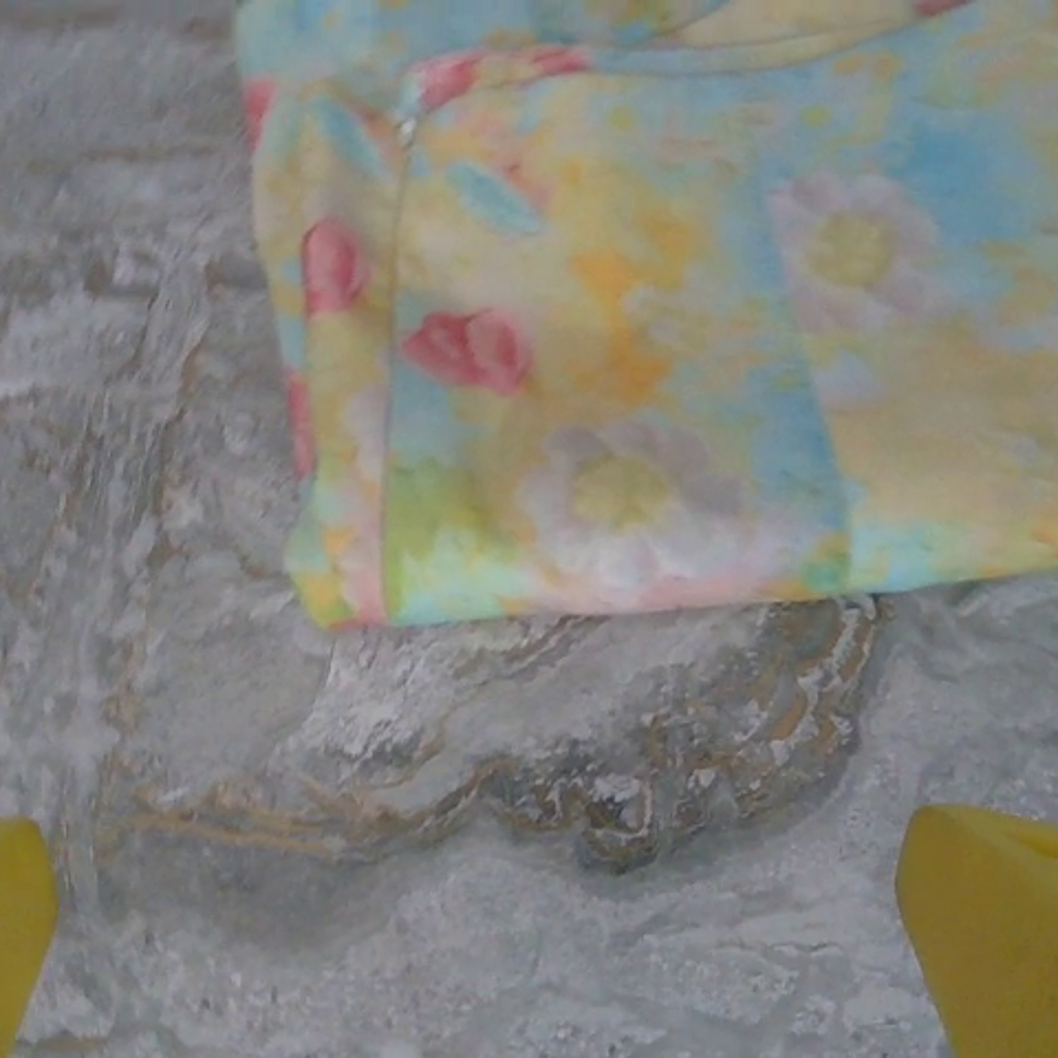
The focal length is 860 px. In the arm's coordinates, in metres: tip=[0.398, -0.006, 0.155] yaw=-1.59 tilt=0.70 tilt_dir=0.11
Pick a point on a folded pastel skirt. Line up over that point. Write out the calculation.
Folded pastel skirt: at (686, 331)
Where the gripper would land: (534, 796)
Error right in the image ≈ 0.044 m
Error up in the image ≈ 0.115 m
Image right, in the arm's axes = (cos(yaw), sin(yaw)) = (cos(-1.59), sin(-1.59)) = (-0.019, -1.000)
Image up, in the arm's axes = (-sin(yaw), cos(yaw)) = (1.000, -0.019)
Move = error right · image right + error up · image up = 0.044 · (-0.019, -1.000) + 0.115 · (1.000, -0.019) = (0.114, -0.046) m
Target = tip + move = (0.398, -0.006) + (0.114, -0.046) = (0.512, -0.052) m
Length of the move = √(0.114² + (-0.046)²) = 0.123 m
Lined up to begin with (within 0.02 m)? 0.123 ≥ 0.02, so no
